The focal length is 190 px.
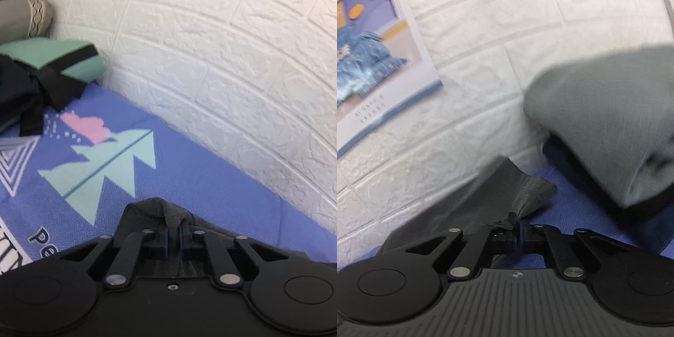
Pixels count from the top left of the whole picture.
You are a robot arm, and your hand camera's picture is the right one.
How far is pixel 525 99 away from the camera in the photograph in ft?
0.787

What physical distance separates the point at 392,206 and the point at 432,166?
0.100 metres

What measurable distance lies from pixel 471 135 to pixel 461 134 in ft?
0.046

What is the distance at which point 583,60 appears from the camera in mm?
229

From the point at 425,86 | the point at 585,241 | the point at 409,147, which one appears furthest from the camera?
the point at 409,147

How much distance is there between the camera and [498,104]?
0.781 feet

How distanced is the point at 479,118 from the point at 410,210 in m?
0.177

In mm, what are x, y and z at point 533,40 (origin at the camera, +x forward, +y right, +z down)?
(208, 34, -164)

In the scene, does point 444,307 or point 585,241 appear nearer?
point 444,307

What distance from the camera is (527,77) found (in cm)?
22.9

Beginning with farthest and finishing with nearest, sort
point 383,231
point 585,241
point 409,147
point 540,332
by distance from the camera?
1. point 383,231
2. point 409,147
3. point 585,241
4. point 540,332

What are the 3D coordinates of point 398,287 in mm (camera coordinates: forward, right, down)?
(44, -33, 36)

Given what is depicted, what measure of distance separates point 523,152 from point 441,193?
135mm

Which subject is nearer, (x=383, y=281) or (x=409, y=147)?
(x=383, y=281)

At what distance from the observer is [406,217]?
278 mm

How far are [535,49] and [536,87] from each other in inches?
2.15

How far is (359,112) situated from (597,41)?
0.350 metres

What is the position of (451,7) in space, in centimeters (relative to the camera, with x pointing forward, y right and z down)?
(16.9, -7.1, -19.7)

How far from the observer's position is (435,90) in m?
0.214

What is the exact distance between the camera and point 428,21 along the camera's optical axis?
17.2cm

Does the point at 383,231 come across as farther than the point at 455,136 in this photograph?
Yes

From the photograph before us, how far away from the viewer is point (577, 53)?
22.3cm

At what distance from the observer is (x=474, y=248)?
7.3 centimetres
